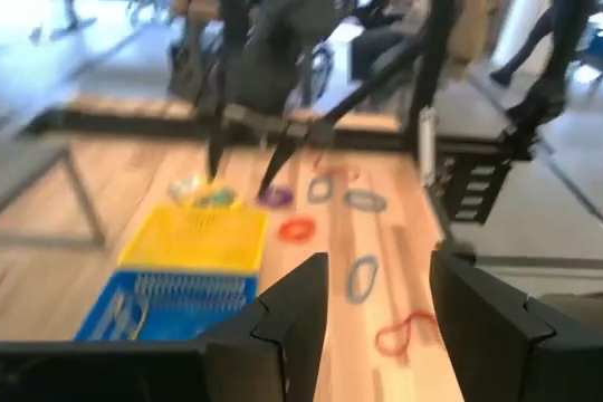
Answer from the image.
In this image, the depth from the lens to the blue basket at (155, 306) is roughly 415 mm.
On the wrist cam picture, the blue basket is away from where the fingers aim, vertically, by 197 mm down.
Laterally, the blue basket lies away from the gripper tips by 236 mm left.
